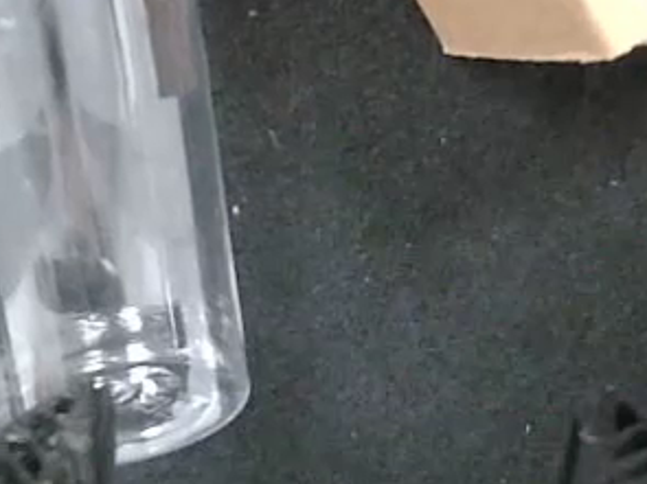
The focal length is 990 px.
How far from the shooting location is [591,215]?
0.626 feet

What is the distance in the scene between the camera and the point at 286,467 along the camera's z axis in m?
0.185

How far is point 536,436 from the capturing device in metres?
0.197

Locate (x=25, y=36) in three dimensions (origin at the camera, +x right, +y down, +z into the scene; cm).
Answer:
(-3.8, -2.7, 12.6)

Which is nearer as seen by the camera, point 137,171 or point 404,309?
point 137,171

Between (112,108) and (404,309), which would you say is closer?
(112,108)

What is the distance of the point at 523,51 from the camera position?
147 mm

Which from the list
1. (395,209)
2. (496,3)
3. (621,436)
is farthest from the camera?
(395,209)

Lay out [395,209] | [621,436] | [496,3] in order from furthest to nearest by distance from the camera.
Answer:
[395,209]
[496,3]
[621,436]

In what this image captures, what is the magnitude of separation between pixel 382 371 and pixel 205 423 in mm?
56

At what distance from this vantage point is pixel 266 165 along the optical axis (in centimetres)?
17.3

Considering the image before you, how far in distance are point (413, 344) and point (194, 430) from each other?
6.1cm

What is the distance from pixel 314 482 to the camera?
0.614 feet

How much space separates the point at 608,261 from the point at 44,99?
113mm

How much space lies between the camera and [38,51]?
12.6cm

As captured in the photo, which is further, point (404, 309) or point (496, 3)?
point (404, 309)

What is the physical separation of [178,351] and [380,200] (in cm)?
5.8

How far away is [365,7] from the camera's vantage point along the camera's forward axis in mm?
173

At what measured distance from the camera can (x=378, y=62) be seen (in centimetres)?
17.5

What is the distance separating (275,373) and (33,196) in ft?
0.218

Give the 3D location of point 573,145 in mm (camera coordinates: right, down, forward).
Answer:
(44, -17, 187)

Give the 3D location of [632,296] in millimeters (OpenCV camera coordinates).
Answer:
(57, 11, 196)

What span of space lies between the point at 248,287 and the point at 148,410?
4.7 cm
